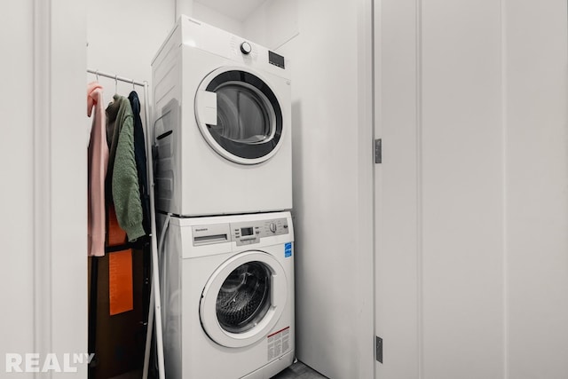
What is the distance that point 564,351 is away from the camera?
2.56 ft

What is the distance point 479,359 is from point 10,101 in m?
1.46

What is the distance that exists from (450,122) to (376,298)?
81 cm

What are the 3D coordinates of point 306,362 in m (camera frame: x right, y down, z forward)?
(0.13, 1.00, 1.60)

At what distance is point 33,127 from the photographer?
1.77ft

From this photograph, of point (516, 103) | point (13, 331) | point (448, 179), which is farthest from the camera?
point (448, 179)

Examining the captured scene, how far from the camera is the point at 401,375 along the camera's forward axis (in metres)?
1.19

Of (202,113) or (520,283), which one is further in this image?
(202,113)

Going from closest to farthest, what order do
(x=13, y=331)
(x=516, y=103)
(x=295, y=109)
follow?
(x=13, y=331) → (x=516, y=103) → (x=295, y=109)

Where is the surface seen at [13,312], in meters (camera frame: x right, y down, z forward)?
(-0.51, 0.23, 0.53)

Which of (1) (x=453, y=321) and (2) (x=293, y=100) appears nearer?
(1) (x=453, y=321)

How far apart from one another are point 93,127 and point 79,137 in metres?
0.82

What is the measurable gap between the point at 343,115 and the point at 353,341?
1.11 meters

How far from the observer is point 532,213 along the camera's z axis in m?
0.83

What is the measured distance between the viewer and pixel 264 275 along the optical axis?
4.93ft

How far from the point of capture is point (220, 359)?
125 centimetres

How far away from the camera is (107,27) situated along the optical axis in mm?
1627

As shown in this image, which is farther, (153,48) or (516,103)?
(153,48)

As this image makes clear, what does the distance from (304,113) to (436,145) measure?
2.62 feet

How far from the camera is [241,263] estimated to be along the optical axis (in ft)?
4.35

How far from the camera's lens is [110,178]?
4.40ft

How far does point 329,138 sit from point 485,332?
1.02 m

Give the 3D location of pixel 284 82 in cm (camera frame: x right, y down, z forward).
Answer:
(0, -60, 154)
